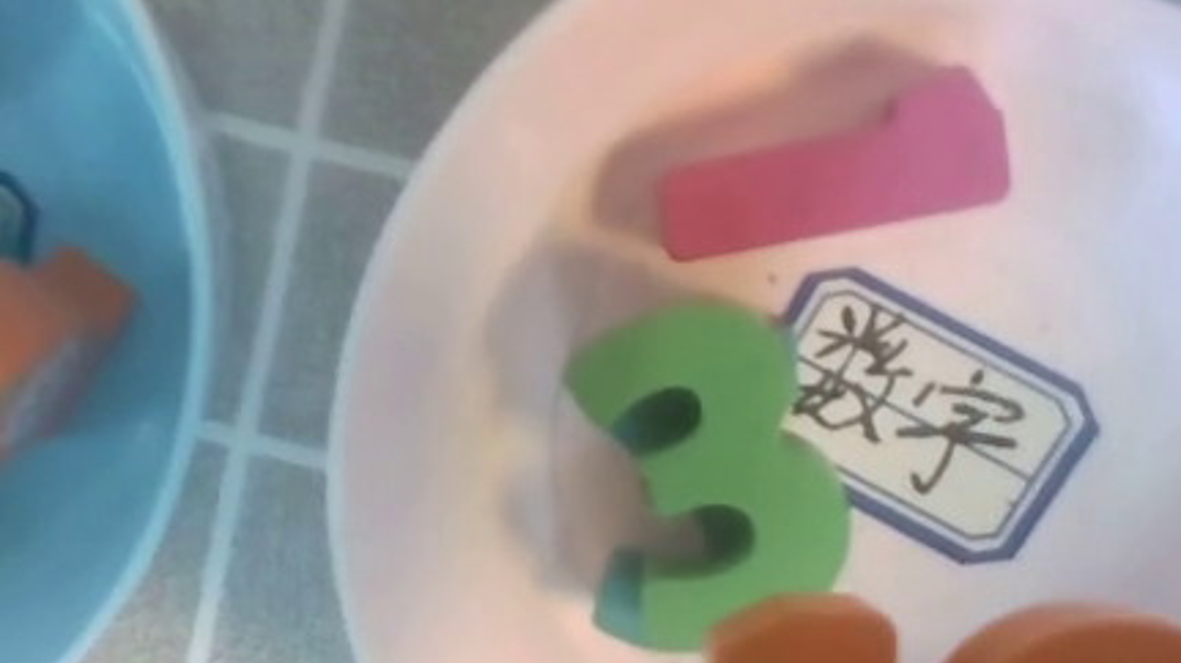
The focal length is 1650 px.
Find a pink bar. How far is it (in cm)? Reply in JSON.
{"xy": [837, 168], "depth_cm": 18.8}
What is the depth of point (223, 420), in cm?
22.2
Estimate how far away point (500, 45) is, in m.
0.203
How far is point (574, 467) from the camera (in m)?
0.210
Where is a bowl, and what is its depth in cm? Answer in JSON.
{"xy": [464, 395], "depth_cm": 20.1}
